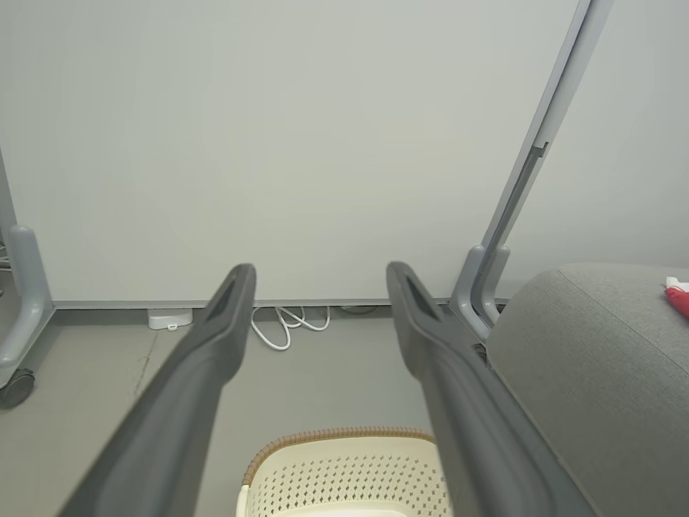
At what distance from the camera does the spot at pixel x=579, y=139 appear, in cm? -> Approx. 78.0 cm.
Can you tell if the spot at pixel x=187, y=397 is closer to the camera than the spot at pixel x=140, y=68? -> Yes.
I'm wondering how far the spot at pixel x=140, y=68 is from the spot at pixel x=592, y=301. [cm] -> Approx. 77.7 cm.
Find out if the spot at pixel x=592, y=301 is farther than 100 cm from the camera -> No.
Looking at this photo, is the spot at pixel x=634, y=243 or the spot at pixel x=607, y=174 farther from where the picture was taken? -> The spot at pixel x=634, y=243.
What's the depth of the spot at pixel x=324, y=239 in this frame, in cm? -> Approx. 75.3 cm.
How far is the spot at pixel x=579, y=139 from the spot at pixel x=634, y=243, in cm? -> Approx. 44.6 cm.
